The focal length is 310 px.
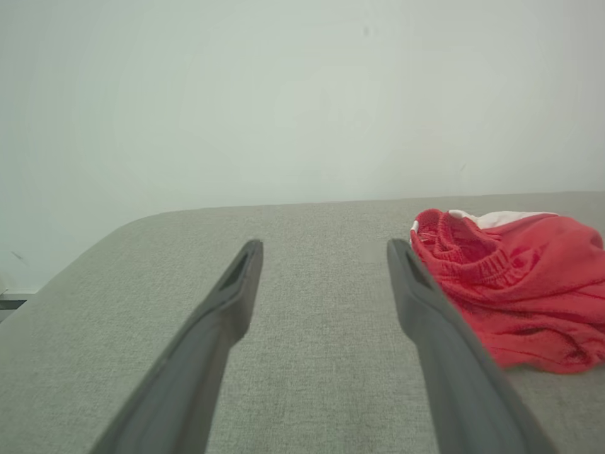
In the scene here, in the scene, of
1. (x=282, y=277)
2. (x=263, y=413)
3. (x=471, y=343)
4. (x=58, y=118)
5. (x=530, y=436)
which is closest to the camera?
(x=530, y=436)

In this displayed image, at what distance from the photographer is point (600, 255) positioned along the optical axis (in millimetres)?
215

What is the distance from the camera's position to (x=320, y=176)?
25.48 inches

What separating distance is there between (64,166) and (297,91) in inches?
20.94

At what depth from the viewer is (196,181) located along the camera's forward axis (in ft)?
2.219

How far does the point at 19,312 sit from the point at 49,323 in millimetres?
69

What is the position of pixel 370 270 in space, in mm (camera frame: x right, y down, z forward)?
(69, 44, 306)

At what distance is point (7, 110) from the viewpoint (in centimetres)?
65.2

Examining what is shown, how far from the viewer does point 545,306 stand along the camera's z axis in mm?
203

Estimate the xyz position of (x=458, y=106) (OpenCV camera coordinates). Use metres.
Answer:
(0.293, -0.226, 0.569)

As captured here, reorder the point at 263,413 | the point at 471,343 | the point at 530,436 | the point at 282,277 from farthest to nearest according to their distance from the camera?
the point at 282,277
the point at 263,413
the point at 471,343
the point at 530,436

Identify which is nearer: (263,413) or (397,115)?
(263,413)

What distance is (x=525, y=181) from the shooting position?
613mm

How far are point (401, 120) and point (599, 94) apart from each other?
37.1 cm

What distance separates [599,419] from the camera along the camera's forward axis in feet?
0.550

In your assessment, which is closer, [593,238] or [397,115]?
[593,238]

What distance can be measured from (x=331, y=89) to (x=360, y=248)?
36.3 cm

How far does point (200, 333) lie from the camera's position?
0.239 ft

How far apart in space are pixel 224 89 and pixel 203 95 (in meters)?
0.042

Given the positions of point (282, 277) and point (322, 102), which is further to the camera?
point (322, 102)

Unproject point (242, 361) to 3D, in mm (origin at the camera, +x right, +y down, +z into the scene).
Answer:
(-46, 103, 234)

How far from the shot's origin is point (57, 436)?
0.201 meters

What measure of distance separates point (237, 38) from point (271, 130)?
16.3 cm
